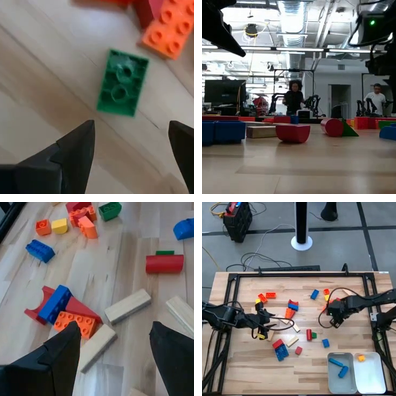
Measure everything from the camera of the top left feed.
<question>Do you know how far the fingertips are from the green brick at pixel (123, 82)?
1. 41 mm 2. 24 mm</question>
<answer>1</answer>
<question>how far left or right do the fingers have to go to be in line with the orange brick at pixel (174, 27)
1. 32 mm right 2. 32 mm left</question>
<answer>1</answer>
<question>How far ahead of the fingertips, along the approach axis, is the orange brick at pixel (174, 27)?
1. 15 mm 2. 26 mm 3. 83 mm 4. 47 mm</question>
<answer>4</answer>
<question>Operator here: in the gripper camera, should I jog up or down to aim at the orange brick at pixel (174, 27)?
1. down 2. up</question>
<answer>2</answer>
